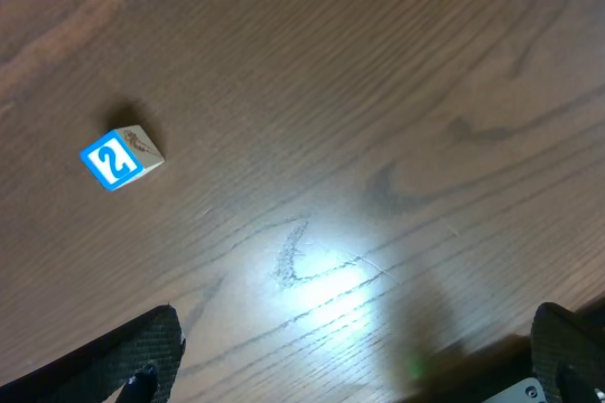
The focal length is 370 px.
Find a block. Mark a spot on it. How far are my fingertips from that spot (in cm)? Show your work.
Where the fingertips would meet: pixel (350, 333), depth ≈ 9.5 cm
Block: pixel (121, 157), depth ≈ 22.5 cm
Forward = object depth - fingertip depth = 22.5 - 9.5 = 13.0 cm
Right of the fingertips ≈ -14.3 cm
Down from the fingertips ≈ -6.1 cm
Total distance = sqrt(forward^2 + right^2 + down^2) = sqrt(13.0^2 + (-14.3)^2 + (-6.1)^2) = 20.3 cm
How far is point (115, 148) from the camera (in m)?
0.223
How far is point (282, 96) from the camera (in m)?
0.247
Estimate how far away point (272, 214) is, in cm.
27.2
